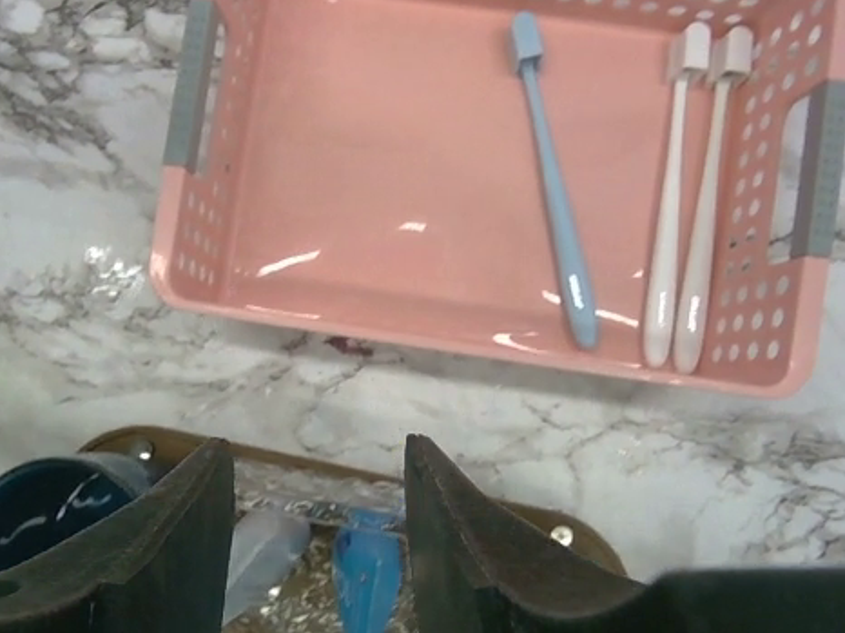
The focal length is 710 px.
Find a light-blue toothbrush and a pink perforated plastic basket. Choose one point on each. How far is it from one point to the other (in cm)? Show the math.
Light-blue toothbrush: pixel (524, 31), depth: about 37.7 cm
Pink perforated plastic basket: pixel (350, 193), depth: about 39.9 cm
Offset in the image plane: about 12.3 cm
Depth offset = 39.9 - 37.7 = 2.2 cm
Total distance = sqrt(offset in the image plane^2 + depth offset^2) = sqrt(12.3^2 + 2.2^2) = 12.5 cm
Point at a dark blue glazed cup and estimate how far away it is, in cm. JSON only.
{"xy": [53, 497], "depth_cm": 34.4}
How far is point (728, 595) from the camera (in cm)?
3.3
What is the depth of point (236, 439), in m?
0.400
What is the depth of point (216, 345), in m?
0.402
